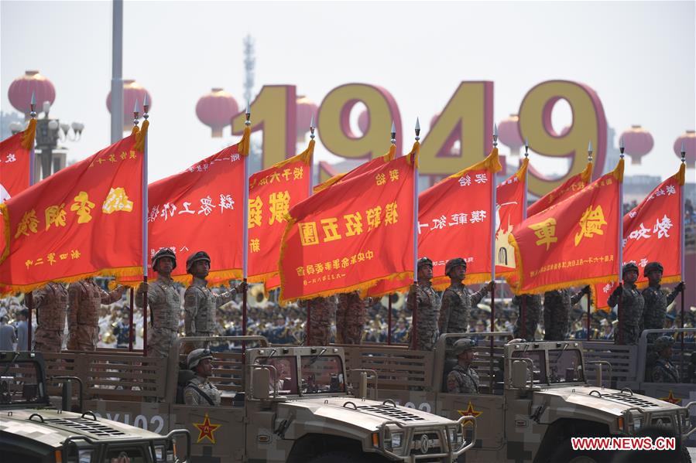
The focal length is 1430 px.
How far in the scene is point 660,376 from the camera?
17.4 meters

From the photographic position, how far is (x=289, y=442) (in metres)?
12.1

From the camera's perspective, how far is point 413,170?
663 inches

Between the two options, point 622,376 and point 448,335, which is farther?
point 622,376

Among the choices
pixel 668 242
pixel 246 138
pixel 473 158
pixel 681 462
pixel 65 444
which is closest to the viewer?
pixel 65 444

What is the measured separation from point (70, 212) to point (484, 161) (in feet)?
18.6

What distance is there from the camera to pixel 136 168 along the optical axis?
1559 centimetres

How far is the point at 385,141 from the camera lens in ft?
194

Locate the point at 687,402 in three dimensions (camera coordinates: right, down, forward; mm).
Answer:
(4033, 2030, 16922)

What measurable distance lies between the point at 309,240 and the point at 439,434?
15.4 feet

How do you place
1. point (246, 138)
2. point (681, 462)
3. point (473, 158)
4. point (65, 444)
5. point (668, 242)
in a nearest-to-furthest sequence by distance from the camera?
point (65, 444)
point (681, 462)
point (246, 138)
point (668, 242)
point (473, 158)

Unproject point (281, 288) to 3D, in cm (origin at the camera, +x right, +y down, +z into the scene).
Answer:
(-75, 64, 1602)

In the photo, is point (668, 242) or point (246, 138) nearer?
point (246, 138)

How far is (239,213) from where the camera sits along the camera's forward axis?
16375 mm

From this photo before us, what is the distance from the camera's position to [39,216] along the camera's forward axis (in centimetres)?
1513

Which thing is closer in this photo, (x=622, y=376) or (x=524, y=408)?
(x=524, y=408)

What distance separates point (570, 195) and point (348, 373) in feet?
21.7

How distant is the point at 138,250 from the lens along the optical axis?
15.3 m

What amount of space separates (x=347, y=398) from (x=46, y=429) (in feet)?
10.5

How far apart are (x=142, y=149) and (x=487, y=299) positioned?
3064cm

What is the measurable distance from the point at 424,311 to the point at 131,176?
12.9ft

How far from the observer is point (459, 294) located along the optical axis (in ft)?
55.5

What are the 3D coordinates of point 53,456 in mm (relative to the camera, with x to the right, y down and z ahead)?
(-2051, 1566, 9914)
